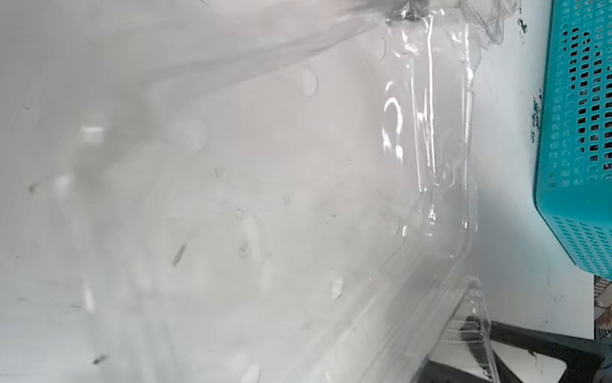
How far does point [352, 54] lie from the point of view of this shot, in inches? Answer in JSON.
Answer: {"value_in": 10.4}
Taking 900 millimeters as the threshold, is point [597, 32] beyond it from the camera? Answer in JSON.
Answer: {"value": false}
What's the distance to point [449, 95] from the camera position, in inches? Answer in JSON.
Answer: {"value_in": 13.8}
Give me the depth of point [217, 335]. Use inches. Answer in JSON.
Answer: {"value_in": 7.8}
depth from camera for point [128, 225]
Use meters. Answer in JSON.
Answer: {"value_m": 0.174}
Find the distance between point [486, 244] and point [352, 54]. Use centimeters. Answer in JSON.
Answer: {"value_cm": 20.6}
